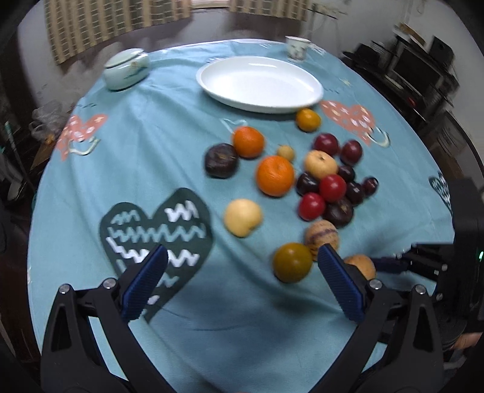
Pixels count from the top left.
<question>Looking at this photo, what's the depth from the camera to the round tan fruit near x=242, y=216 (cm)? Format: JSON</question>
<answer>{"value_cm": 17.8}</answer>
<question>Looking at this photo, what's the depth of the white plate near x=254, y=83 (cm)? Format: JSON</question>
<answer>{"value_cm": 35.1}</answer>
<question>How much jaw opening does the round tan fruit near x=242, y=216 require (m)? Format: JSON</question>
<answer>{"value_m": 0.038}</answer>
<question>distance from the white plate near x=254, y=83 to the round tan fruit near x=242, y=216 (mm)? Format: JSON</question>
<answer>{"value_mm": 310}</answer>
